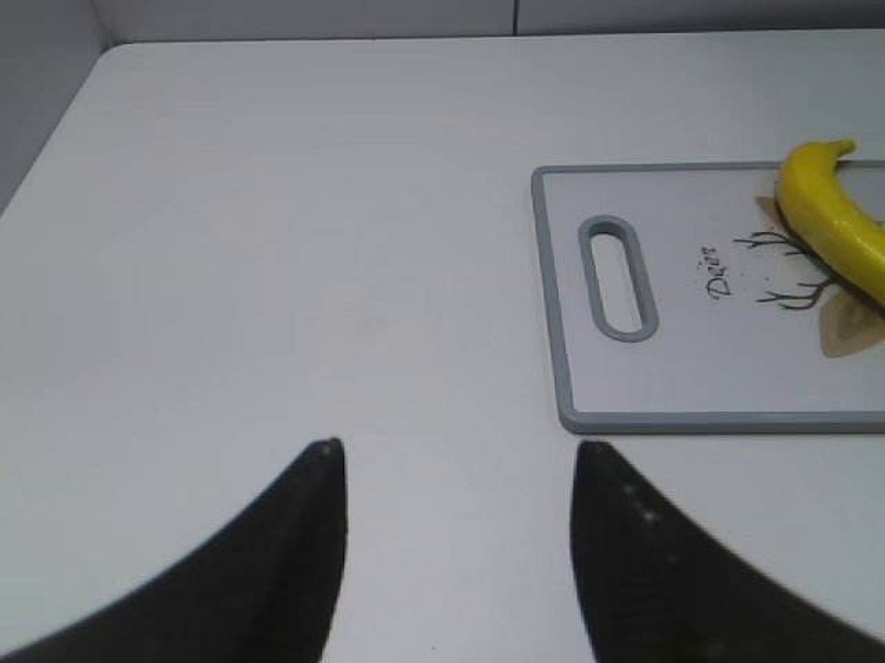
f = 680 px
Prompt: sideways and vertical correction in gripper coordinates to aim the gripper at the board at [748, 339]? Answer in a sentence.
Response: It's 7.0in to the right and 3.5in down in the gripper's frame.

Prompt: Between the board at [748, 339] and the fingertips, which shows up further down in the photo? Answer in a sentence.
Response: In the photo, the fingertips appear further down.

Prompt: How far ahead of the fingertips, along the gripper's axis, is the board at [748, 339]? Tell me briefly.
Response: Looks like 11.1in.

